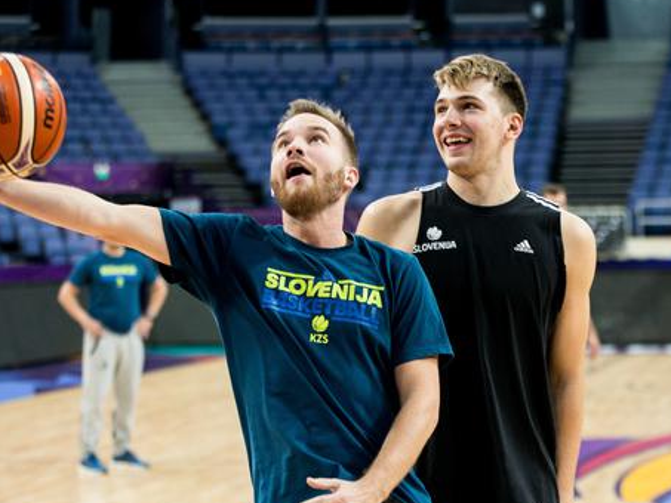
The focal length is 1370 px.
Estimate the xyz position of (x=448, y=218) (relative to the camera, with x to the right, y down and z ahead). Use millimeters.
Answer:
(296, -88, 3589)

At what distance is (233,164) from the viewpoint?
1093 inches

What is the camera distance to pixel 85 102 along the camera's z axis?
2853cm

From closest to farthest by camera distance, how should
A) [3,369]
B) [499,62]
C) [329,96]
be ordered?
1. [499,62]
2. [3,369]
3. [329,96]

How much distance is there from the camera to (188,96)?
3068 centimetres

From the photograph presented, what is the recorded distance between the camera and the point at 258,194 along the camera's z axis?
87.2ft

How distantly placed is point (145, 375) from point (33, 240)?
24.3 feet

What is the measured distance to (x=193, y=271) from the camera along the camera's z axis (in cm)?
298

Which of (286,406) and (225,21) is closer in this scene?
(286,406)

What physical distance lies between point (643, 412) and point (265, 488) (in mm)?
9464

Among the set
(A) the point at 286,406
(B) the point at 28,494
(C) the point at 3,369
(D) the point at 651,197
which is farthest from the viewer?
(D) the point at 651,197

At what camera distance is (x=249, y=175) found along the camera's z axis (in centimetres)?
2685

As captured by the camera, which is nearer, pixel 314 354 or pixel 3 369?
pixel 314 354

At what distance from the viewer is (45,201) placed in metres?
2.76

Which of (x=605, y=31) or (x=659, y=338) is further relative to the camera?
(x=605, y=31)

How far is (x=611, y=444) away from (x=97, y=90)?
69.6 ft

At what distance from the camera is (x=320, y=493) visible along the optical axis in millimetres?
2825

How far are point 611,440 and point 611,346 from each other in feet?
26.8

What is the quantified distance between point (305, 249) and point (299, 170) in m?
0.18

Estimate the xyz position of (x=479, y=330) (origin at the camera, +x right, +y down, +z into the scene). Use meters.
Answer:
(0.36, 0.20, 3.46)

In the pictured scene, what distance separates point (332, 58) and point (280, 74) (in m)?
1.43

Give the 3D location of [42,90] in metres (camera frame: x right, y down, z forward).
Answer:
(-0.66, -0.36, 3.10)

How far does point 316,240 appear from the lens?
9.87ft
